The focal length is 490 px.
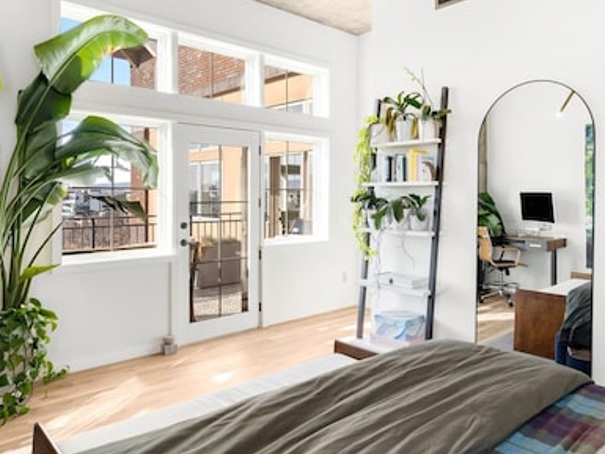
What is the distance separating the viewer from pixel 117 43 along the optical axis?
3.17 m

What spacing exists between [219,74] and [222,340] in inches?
89.4

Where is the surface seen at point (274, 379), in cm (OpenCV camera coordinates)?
(-11, 63, 214)

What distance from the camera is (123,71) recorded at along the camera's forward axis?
12.6 feet

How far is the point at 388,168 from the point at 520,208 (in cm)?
109

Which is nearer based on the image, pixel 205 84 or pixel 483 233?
pixel 483 233

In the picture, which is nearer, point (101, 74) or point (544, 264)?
point (544, 264)

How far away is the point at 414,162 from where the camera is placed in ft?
11.8

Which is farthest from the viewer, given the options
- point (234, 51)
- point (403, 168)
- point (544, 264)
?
point (234, 51)

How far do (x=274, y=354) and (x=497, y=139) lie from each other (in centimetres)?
229

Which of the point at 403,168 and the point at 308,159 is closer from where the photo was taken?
the point at 403,168

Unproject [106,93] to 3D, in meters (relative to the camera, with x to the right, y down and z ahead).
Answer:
(-1.37, -0.96, 3.67)

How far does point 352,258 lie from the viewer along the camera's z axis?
5296mm

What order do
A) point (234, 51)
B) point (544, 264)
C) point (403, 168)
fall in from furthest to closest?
point (234, 51)
point (403, 168)
point (544, 264)

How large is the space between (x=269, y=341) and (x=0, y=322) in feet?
6.22

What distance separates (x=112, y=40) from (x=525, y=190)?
108 inches

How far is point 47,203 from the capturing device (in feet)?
10.7

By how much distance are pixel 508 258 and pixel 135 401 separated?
8.03 ft

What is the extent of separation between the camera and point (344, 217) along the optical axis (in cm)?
520

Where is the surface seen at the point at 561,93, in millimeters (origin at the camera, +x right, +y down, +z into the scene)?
(1544, -795, 2727)

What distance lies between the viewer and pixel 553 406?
1.55m

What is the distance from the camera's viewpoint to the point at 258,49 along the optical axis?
14.4ft

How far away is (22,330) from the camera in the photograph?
120 inches
